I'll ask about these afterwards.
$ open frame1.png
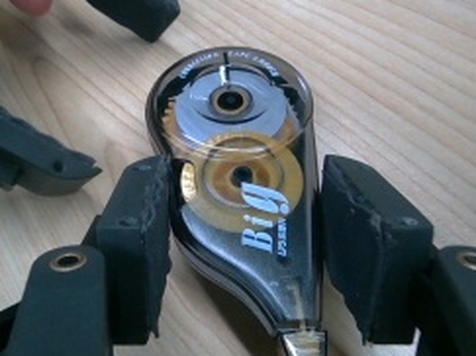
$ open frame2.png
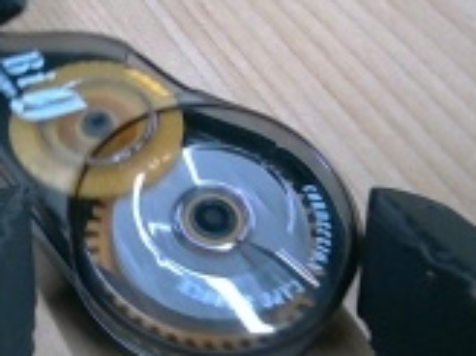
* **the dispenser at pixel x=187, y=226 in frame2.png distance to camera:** 3.5 inches
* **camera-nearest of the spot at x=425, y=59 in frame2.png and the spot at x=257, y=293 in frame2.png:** the spot at x=257, y=293 in frame2.png
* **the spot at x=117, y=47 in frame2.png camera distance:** 4.2 inches
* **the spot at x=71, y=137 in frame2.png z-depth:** 3.7 inches
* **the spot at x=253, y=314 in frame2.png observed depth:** 3.4 inches
